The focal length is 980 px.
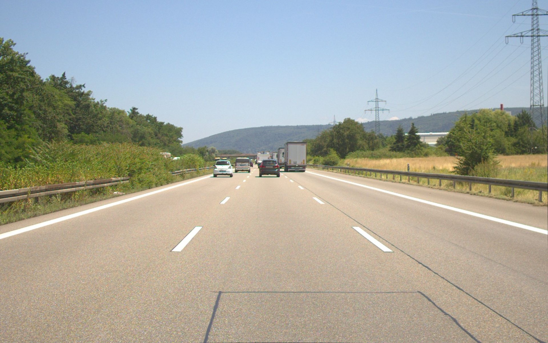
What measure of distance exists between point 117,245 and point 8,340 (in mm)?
8884

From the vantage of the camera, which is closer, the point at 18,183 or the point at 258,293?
the point at 258,293

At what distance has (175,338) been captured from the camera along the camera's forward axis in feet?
27.2

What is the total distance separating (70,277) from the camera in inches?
499

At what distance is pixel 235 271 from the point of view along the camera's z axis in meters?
13.4

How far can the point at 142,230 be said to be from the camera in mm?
20535

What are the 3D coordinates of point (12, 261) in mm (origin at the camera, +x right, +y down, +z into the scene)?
(-3816, 1366, 14365)

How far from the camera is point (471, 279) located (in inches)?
495

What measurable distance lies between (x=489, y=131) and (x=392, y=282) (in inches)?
2014

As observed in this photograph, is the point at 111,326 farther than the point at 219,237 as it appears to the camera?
No

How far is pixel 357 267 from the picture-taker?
13891 millimetres

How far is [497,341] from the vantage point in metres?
8.31

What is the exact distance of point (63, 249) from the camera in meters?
16.3

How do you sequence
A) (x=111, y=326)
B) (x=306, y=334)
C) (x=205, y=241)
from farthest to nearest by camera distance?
(x=205, y=241)
(x=111, y=326)
(x=306, y=334)

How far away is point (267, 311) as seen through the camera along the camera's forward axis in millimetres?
9923

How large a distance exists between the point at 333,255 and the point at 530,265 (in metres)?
3.08

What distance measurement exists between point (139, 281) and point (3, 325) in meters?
3.44

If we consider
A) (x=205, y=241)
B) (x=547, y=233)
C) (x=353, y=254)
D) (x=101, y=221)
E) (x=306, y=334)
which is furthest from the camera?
(x=101, y=221)

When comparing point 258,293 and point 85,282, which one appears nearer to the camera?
point 258,293

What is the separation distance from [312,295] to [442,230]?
1062 centimetres

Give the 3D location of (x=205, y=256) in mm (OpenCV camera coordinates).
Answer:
(-1048, 1383, 15449)

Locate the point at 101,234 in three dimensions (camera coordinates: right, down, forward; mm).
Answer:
(-3408, 1325, 19525)

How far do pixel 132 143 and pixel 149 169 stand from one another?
1582mm
